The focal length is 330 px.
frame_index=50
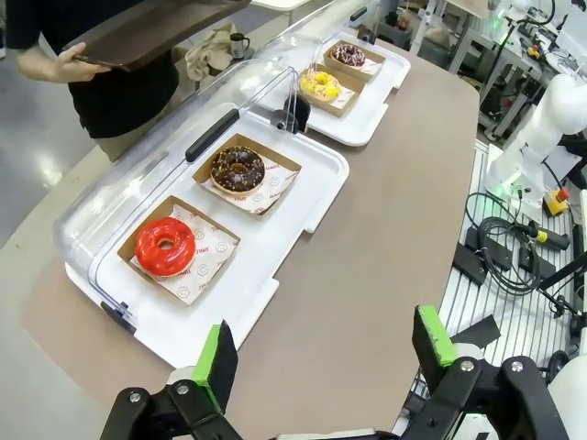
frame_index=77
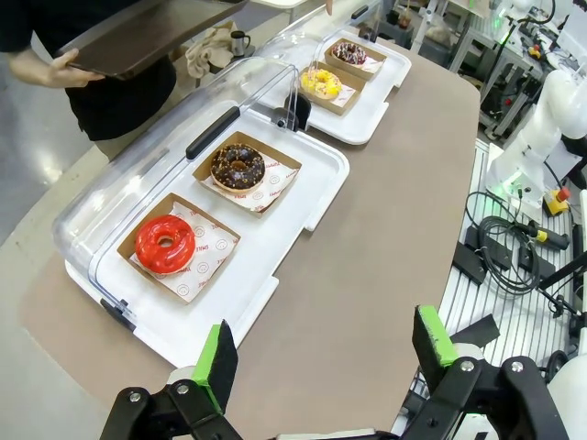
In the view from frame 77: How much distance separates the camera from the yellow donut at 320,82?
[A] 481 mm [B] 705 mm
B
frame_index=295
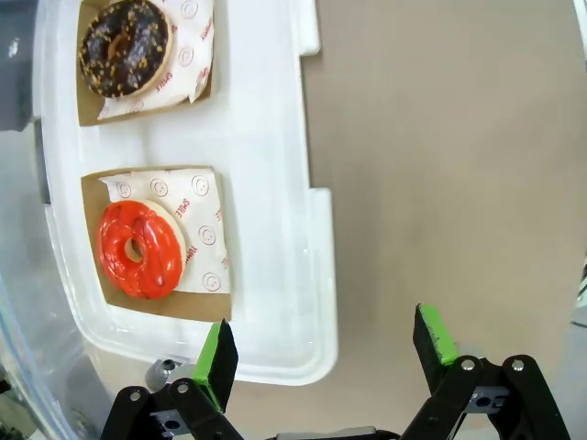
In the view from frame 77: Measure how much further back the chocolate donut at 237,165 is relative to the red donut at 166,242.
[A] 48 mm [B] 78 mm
B
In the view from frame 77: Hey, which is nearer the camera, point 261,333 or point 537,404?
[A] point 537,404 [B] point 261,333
A
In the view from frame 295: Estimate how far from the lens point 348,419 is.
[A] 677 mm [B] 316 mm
B
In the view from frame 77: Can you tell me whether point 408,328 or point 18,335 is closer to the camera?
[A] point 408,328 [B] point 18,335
A
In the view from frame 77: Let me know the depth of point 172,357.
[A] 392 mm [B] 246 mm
A
